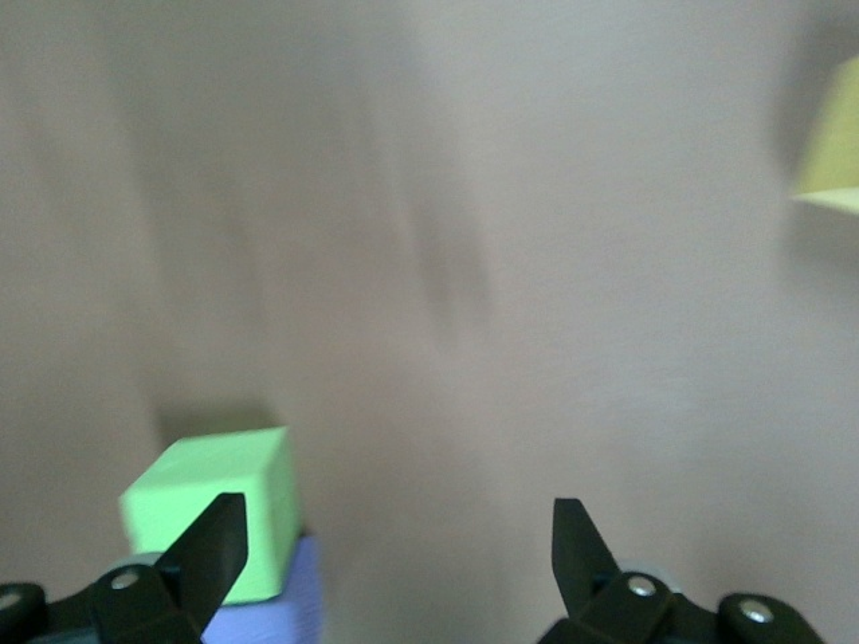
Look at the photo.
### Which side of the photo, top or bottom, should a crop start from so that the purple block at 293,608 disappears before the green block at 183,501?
bottom

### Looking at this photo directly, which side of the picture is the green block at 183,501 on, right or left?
left

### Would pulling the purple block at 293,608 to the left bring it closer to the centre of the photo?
no

